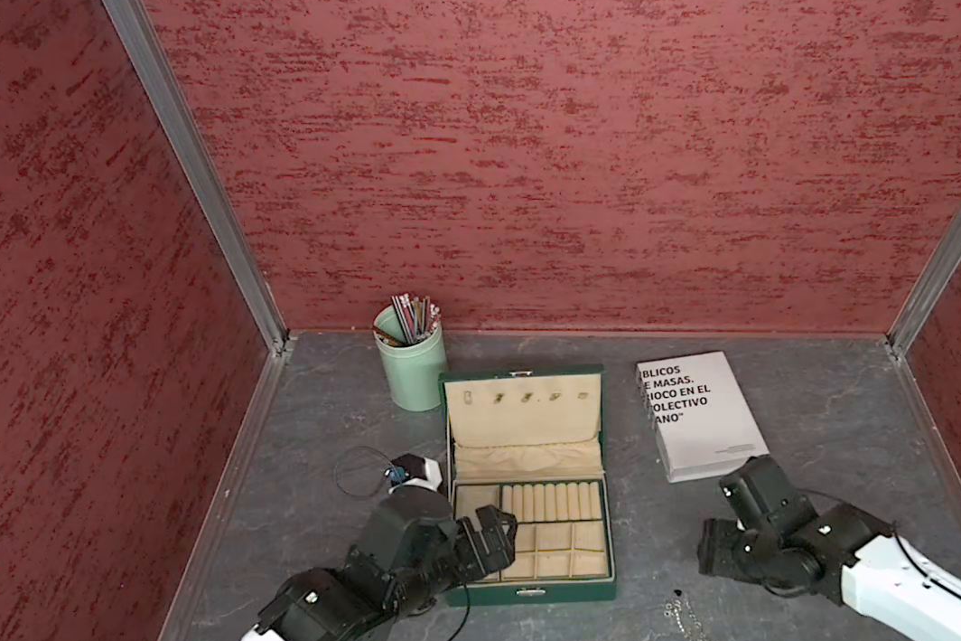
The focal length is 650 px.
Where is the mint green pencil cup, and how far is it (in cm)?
(415, 372), 103.5 cm
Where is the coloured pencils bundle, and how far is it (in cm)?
(416, 317), 106.1 cm
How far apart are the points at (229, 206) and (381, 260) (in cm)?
24.6
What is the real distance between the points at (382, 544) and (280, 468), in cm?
57.8
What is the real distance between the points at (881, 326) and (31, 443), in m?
1.326
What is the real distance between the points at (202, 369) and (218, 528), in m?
0.250
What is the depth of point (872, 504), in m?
1.010
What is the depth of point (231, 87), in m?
0.907
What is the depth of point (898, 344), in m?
1.263
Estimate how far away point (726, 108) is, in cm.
92.4
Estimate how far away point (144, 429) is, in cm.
88.1
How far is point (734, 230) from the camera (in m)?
1.087
